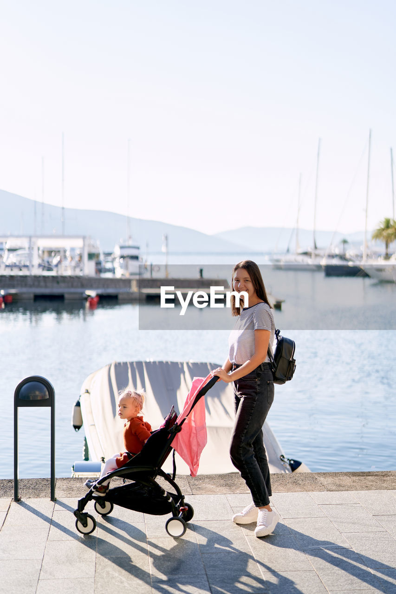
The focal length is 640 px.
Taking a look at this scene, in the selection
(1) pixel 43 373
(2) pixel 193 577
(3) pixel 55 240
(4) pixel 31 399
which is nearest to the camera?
(2) pixel 193 577

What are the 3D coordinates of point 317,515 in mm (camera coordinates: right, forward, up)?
(853, 4586, -1556)

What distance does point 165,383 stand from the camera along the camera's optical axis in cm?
1095

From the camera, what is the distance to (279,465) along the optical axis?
8.80 meters

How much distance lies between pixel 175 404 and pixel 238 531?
6224 mm

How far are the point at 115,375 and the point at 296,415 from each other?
6750mm

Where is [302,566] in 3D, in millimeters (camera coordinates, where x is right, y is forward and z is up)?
(619, 3814, -1596)

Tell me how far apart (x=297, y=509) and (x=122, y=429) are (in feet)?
16.1

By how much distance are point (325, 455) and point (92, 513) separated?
9.46m

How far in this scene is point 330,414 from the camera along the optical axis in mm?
16797

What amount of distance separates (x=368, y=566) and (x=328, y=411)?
13.6m

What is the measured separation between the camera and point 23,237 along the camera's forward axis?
52.7 meters

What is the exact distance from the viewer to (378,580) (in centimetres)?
363

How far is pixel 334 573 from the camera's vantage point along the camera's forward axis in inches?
146

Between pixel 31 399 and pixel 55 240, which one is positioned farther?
pixel 55 240

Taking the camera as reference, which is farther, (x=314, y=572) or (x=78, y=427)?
(x=78, y=427)

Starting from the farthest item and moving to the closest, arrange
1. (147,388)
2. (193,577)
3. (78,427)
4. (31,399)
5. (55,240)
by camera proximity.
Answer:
(55,240), (78,427), (147,388), (31,399), (193,577)

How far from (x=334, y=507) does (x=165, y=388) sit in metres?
6.30

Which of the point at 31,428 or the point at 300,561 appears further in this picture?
the point at 31,428

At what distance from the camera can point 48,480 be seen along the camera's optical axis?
17.5 feet

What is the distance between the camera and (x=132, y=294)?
49.0 m

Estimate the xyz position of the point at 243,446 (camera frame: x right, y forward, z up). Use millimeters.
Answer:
(307, 4297, -996)

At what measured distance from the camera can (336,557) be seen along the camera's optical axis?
3924 millimetres
